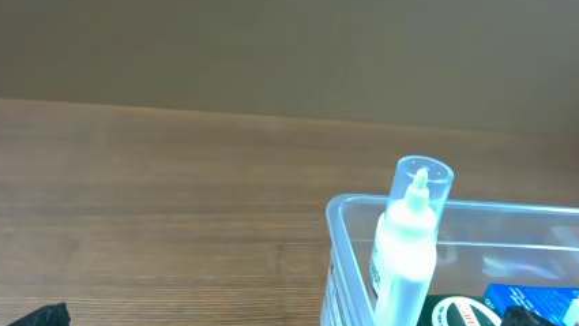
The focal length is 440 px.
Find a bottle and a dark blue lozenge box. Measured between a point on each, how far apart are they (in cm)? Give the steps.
Bottle: at (405, 239), depth: about 23.5 cm
Dark blue lozenge box: at (545, 300), depth: about 31.7 cm
Gap across the image: about 13.7 cm
Depth gap = 31.7 - 23.5 = 8.2 cm
Distance = sqrt(gap across the image^2 + depth gap^2) = sqrt(13.7^2 + 8.2^2) = 16.0 cm
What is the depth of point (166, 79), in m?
0.582
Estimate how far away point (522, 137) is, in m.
0.689
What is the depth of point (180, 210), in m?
0.411
